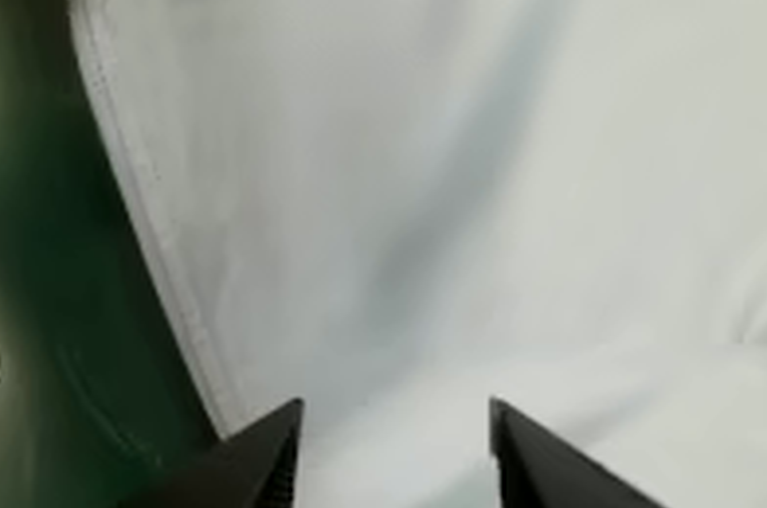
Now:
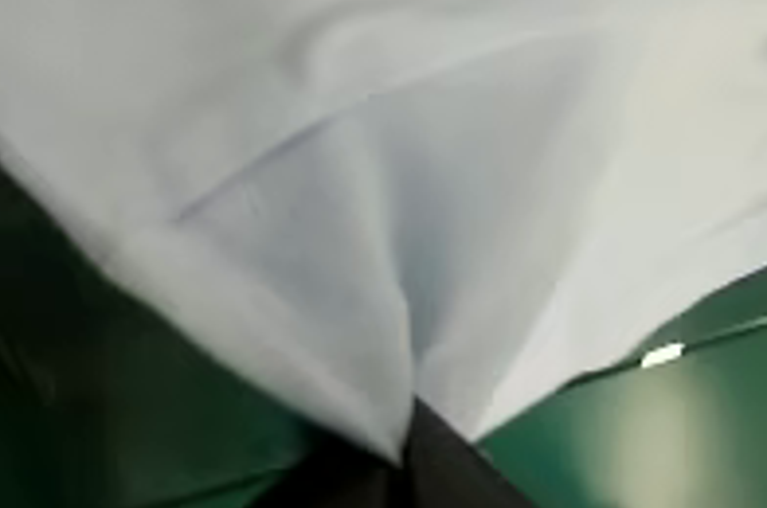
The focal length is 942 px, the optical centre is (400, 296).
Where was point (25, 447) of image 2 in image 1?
out of view
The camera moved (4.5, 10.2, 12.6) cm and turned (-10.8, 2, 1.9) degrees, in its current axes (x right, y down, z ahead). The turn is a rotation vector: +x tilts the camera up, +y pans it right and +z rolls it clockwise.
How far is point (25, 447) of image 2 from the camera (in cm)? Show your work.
Same point in image 1: out of view, so can't triangulate
Depth ≈ 25.3 cm
